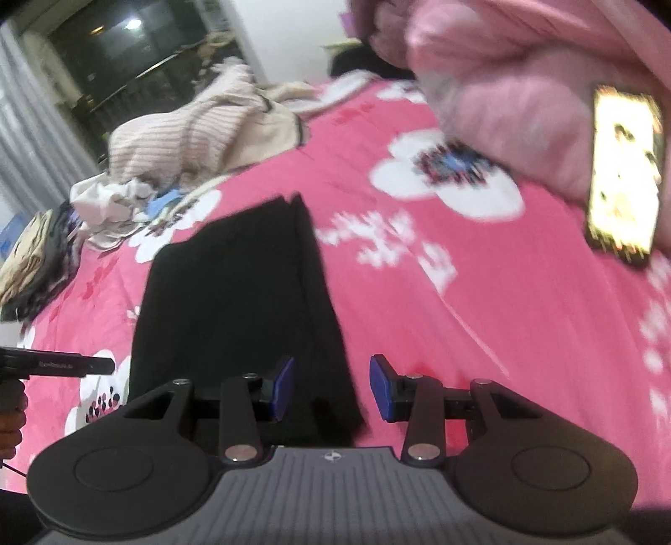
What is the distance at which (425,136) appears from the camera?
1.288 feet

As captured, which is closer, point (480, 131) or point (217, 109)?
point (480, 131)

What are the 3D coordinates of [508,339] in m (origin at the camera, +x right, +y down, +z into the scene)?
(0.116, 0.034, 0.185)

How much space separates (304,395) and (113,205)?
568mm

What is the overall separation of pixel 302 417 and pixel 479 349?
0.126m

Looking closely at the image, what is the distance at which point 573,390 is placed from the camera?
0.143m

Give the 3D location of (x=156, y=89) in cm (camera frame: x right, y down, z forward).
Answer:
(-164.1, -183.9, 209.7)

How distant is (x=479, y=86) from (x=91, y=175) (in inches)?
73.77

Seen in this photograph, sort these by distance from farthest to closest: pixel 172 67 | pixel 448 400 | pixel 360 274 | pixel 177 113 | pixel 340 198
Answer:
1. pixel 172 67
2. pixel 177 113
3. pixel 340 198
4. pixel 360 274
5. pixel 448 400

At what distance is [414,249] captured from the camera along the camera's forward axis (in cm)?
26.2

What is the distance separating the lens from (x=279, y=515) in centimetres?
4.1

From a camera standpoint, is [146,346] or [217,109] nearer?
[146,346]

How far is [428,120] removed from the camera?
1.383 feet

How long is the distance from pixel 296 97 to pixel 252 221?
43.4 centimetres

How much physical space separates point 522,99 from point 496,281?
180 millimetres

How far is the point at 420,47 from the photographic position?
0.832 ft

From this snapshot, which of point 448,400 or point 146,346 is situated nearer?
point 448,400

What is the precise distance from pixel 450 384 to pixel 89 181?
29.95 inches

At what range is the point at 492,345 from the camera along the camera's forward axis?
0.614 feet

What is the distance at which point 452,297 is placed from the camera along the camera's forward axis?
0.222 m

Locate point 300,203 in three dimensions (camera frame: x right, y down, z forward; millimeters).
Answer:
(-38, -94, 334)

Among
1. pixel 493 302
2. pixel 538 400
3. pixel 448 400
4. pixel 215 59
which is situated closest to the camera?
pixel 448 400

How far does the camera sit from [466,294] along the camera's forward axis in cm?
21.9
